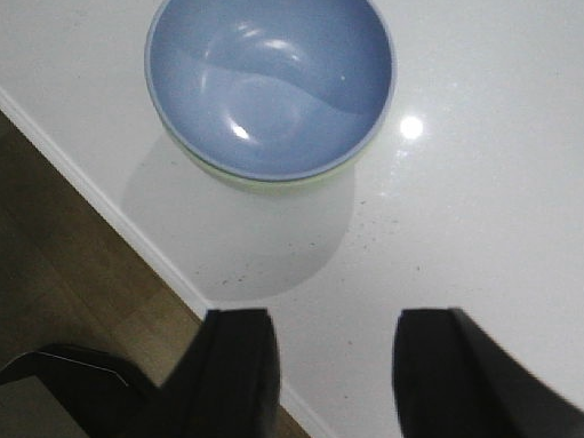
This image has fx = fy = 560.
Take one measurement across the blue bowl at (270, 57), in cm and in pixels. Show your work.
Physical span ~ 13.2 cm
Edges: (151, 26), (384, 104)
Span in pixels = sqrt((384 - 151)**2 + (104 - 26)**2) = 246 px
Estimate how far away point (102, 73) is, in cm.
38.1
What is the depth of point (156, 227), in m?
0.34
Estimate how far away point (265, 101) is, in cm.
35.7
